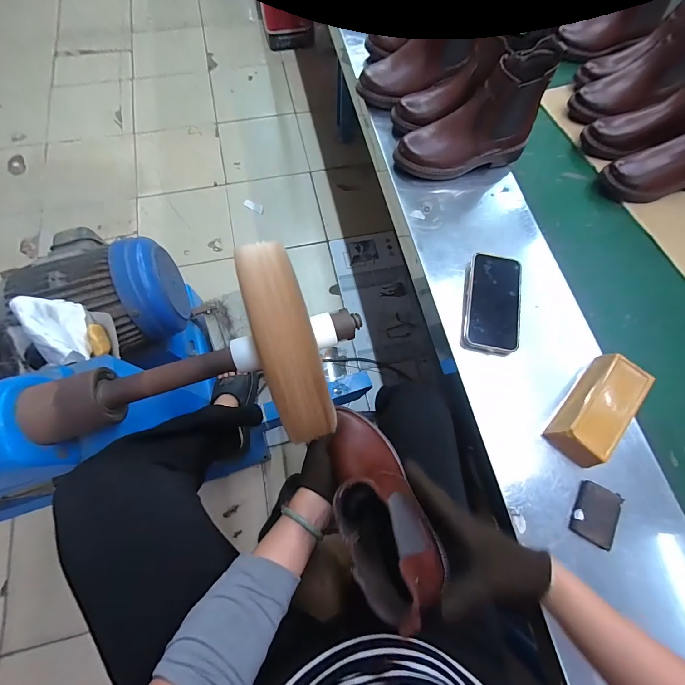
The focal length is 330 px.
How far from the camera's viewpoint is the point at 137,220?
1495 mm

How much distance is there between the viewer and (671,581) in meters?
0.427

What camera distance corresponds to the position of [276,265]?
1.116 ft

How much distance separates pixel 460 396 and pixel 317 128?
5.661 feet

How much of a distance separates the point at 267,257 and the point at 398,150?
1.345 ft

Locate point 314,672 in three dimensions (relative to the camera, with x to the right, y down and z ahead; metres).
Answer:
(-0.028, 0.330, 0.331)

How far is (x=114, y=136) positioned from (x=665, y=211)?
7.215 ft

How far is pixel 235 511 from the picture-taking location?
1.084m

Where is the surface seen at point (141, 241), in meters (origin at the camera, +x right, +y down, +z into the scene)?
(-0.412, -0.207, 0.679)

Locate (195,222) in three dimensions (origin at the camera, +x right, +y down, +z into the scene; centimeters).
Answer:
(-65.3, -53.2, 147.6)

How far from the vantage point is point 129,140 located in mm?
1672

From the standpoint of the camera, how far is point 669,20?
63.3cm

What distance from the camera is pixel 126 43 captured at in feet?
6.440

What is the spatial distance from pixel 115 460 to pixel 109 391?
0.302 feet

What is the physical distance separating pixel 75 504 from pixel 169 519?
9.3cm

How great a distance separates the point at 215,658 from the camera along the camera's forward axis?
0.995 ft

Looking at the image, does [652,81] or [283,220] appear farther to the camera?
[283,220]

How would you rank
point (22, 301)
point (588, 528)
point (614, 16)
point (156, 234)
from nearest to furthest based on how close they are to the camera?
point (588, 528) < point (22, 301) < point (614, 16) < point (156, 234)

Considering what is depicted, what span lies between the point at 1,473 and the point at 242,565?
32.6 cm

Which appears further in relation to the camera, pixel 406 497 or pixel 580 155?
pixel 580 155

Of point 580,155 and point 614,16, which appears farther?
point 614,16

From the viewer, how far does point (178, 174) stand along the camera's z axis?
5.170 ft

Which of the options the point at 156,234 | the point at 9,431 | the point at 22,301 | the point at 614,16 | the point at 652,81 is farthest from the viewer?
the point at 156,234
